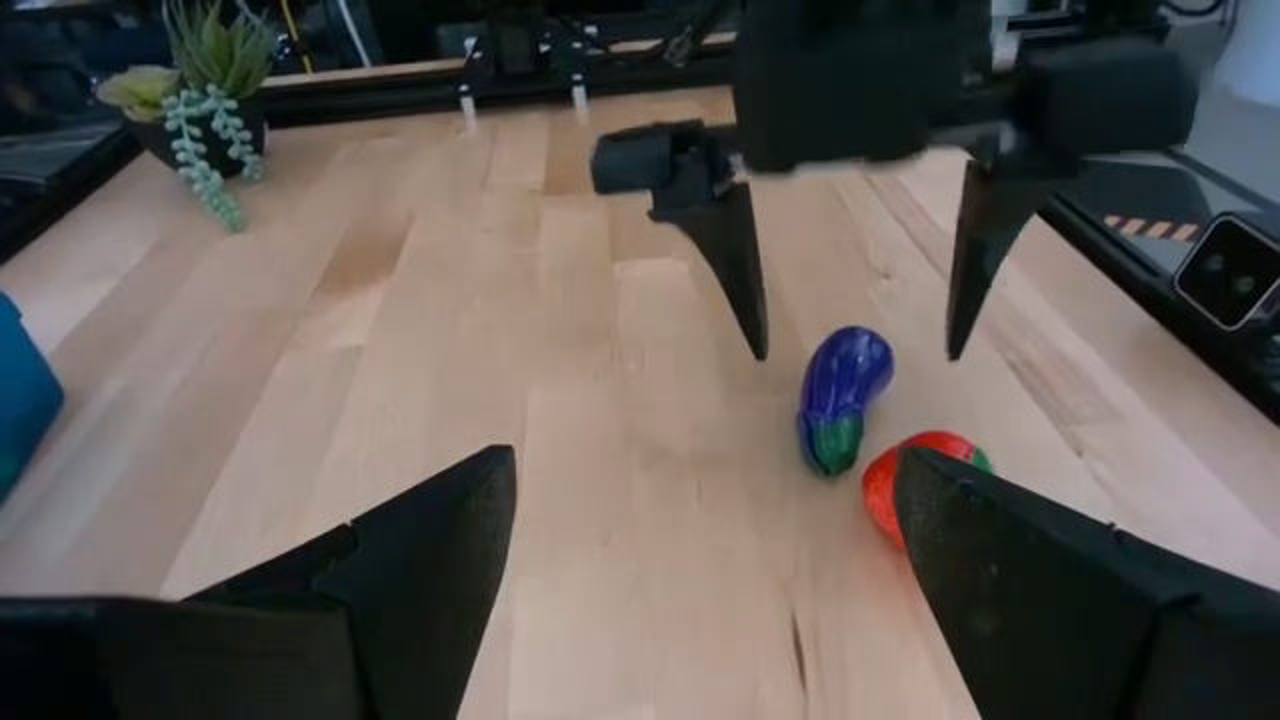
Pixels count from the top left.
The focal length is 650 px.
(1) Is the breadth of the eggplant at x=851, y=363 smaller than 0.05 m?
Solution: yes
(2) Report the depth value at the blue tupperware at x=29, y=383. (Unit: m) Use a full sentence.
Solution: Seen from the camera, the blue tupperware at x=29, y=383 lies at a depth of 0.316 m.
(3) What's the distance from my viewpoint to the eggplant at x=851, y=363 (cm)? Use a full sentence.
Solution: The eggplant at x=851, y=363 has a depth from the camera of 28.1 cm.
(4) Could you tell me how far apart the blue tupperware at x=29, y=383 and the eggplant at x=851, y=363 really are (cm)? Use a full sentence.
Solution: Taking depth into account, the blue tupperware at x=29, y=383 and the eggplant at x=851, y=363 are 39.4 cm apart.
